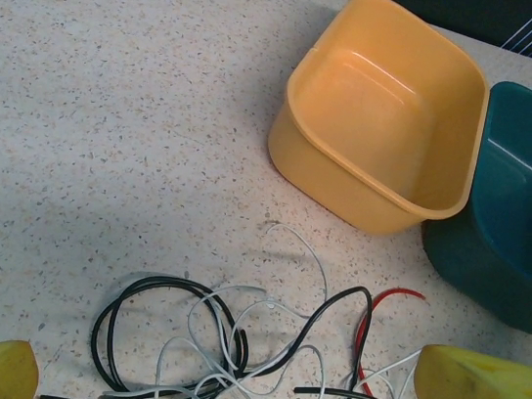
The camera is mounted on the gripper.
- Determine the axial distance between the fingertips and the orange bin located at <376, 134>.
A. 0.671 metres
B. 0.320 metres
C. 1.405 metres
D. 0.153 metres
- B
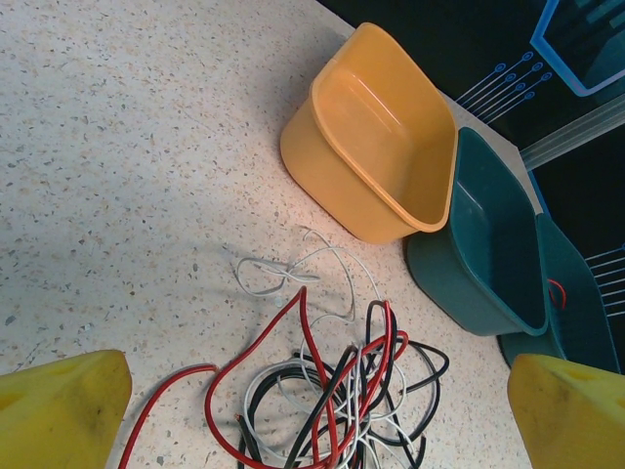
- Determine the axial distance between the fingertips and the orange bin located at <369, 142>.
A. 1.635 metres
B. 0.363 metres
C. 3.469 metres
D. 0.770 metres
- B
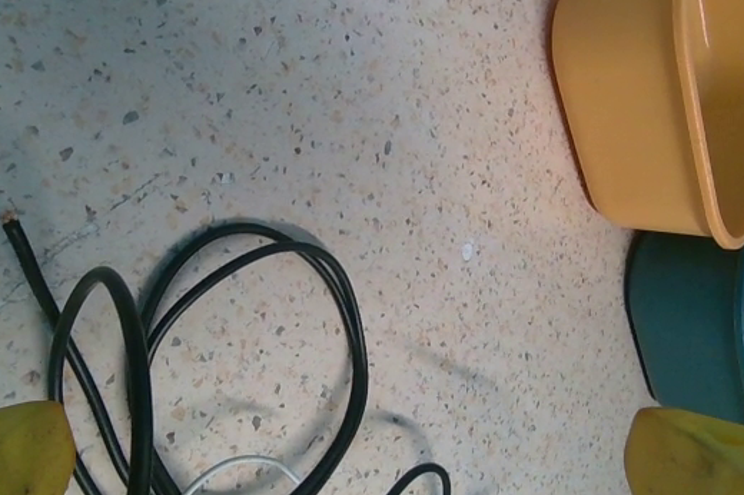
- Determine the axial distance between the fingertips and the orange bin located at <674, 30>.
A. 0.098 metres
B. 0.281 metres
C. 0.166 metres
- C
